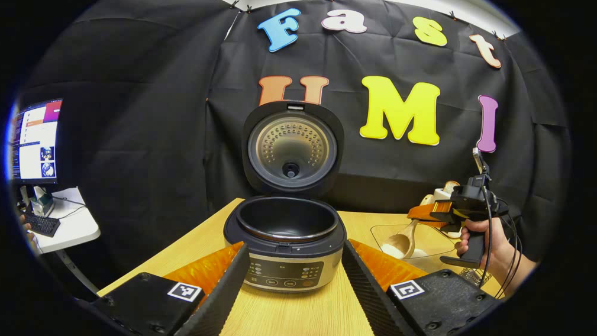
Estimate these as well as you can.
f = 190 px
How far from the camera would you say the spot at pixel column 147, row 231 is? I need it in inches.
approx. 22.9 inches
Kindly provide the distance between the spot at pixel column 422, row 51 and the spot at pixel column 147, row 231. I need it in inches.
approx. 58.5 inches
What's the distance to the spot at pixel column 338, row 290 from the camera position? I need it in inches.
approx. 10.8 inches
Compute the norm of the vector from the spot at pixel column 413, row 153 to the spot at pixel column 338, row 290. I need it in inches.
approx. 22.8 inches
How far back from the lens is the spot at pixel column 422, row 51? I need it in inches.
approx. 20.0 inches
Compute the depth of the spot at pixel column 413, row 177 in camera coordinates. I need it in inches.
approx. 24.4 inches
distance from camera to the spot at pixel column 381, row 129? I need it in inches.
approx. 24.7 inches
